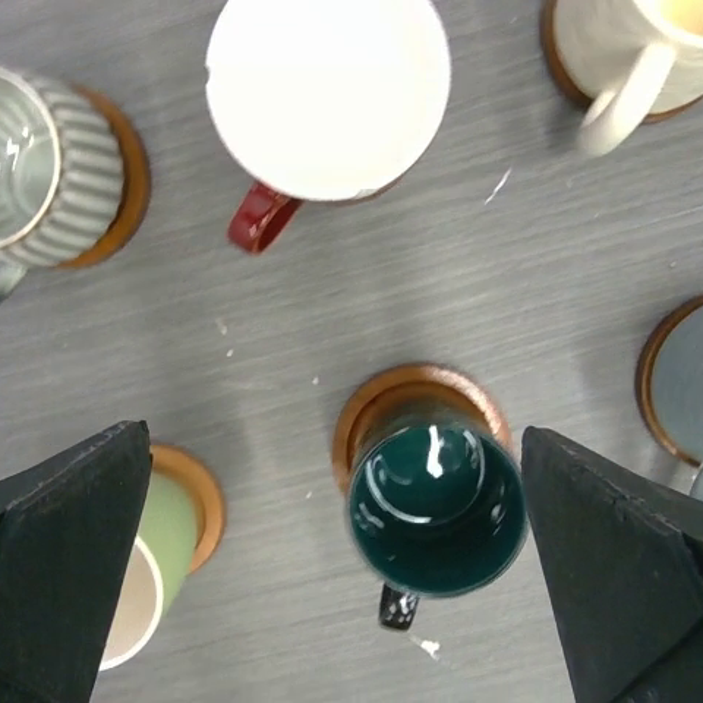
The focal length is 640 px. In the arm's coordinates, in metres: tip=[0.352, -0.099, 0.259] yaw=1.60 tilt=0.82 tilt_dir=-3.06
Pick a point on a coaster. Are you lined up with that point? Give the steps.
Coaster: at (412, 391)
Spot straight below the gripper: (360, 363)
Gap right in the image ≈ 0.032 m
Gap up in the image ≈ -0.017 m
Image right, in the arm's axes = (cos(yaw), sin(yaw)) = (cos(1.60), sin(1.60)) = (-0.029, 1.000)
Image up, in the arm's axes = (-sin(yaw), cos(yaw)) = (-1.000, -0.029)
Move = gap right × image right + gap up × image up = 0.032 × (-0.029, 1.000) + (-0.017) × (-1.000, -0.029) = (0.016, 0.032) m
Goal = tip + move = (0.352, -0.099) + (0.016, 0.032) = (0.368, -0.067) m
Distance to move = √(0.016² + 0.032²) = 0.036 m
Lined up (within 0.02 m)? 0.036 ≥ 0.02, so no
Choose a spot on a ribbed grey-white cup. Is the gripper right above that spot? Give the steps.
Ribbed grey-white cup: at (10, 164)
Spot straight below the gripper: (360, 363)
Gap right in the image ≈ -0.210 m
Gap up in the image ≈ 0.119 m
Image right, in the arm's axes = (cos(yaw), sin(yaw)) = (cos(1.60), sin(1.60)) = (-0.029, 1.000)
Image up, in the arm's axes = (-sin(yaw), cos(yaw)) = (-1.000, -0.029)
Move = gap right × image right + gap up × image up = -0.210 × (-0.029, 1.000) + 0.119 × (-1.000, -0.029) = (-0.113, -0.213) m
Goal = tip + move = (0.352, -0.099) + (-0.113, -0.213) = (0.239, -0.312) m
Distance to move = √((-0.113)² + (-0.213)²) = 0.241 m
Lined up (within 0.02 m)? 0.241 ≥ 0.02, so no
